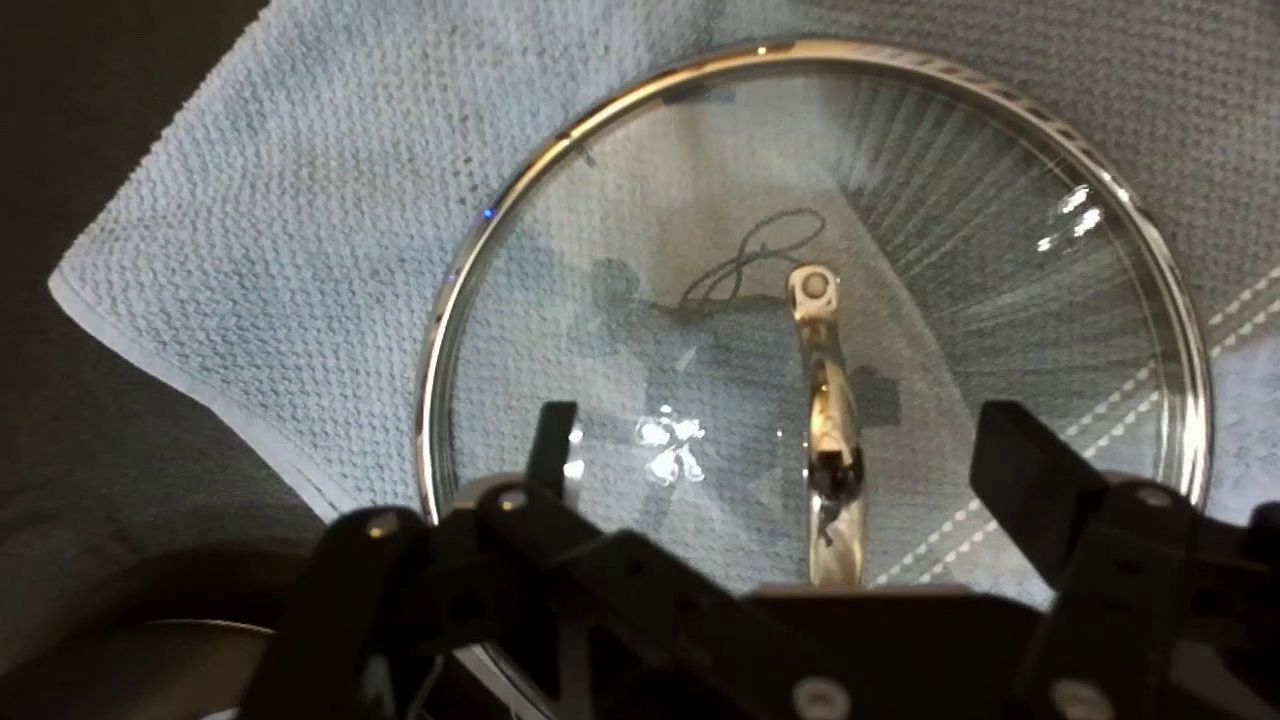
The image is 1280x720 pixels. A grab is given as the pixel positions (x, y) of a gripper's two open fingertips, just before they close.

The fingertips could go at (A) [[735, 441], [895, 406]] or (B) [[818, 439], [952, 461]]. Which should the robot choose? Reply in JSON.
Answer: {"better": "A", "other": "finger_hits_object"}

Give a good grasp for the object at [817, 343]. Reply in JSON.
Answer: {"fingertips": [[752, 404], [877, 399]]}

